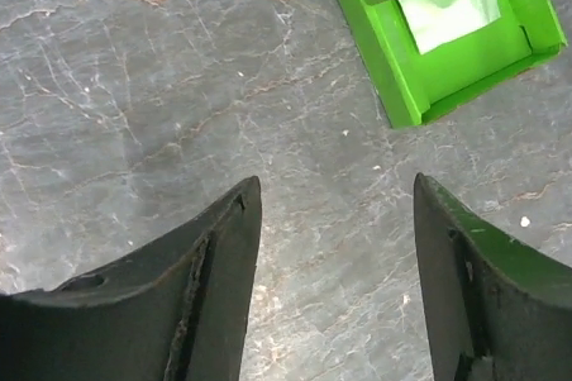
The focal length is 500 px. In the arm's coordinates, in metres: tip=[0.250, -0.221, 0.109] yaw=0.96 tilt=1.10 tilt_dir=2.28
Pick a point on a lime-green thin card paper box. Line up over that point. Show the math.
Lime-green thin card paper box: at (420, 86)
Spot straight below the gripper: (244, 199)
Gap right in the image ≈ 0.092 m
Gap up in the image ≈ 0.062 m
Image right, in the arm's axes = (cos(yaw), sin(yaw)) = (cos(0.96), sin(0.96)) = (0.574, 0.819)
Image up, in the arm's axes = (-sin(yaw), cos(yaw)) = (-0.819, 0.574)
Move = gap right * image right + gap up * image up = 0.092 * (0.574, 0.819) + 0.062 * (-0.819, 0.574) = (0.002, 0.111) m
Target = tip + move = (0.250, -0.221) + (0.002, 0.111) = (0.252, -0.110) m
Length of the move = sqrt(0.002^2 + 0.111^2) = 0.111 m
Lined up before the move (within 0.02 m)? 0.111 >= 0.02, so no
